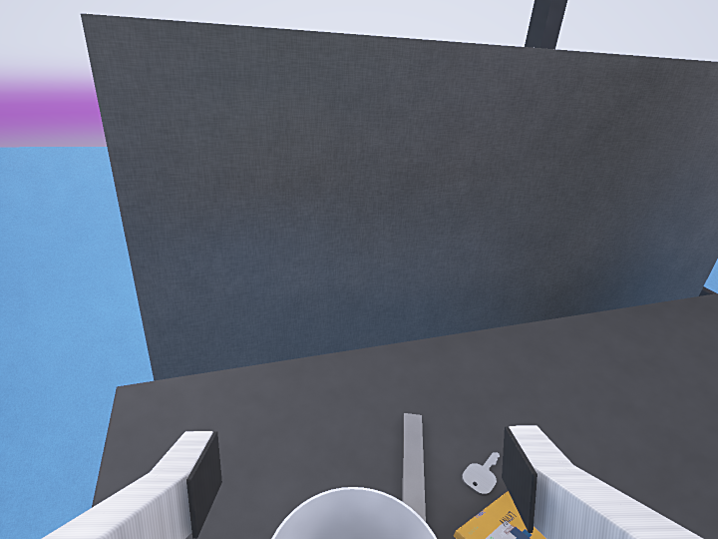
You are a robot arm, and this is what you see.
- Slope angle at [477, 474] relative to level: 0 deg
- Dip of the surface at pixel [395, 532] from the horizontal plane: 89 deg
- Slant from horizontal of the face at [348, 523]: 89 deg
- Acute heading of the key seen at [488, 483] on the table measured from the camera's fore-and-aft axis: 39 deg
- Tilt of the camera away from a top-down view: 62 deg
